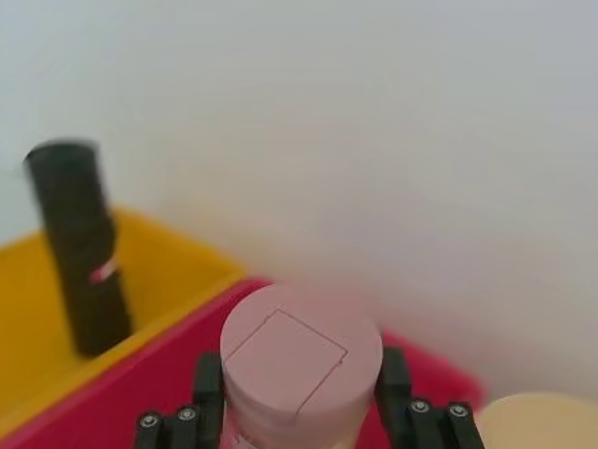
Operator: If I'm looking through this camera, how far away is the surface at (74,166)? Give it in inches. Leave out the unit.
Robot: 13.0
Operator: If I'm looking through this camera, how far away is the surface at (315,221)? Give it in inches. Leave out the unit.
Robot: 16.9
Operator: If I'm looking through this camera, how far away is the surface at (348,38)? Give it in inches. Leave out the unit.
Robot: 13.9
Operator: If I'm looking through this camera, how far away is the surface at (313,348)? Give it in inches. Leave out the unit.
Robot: 6.2
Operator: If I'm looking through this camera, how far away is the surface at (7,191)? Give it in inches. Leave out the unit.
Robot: 26.1
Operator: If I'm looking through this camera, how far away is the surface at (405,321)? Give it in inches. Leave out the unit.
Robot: 16.3
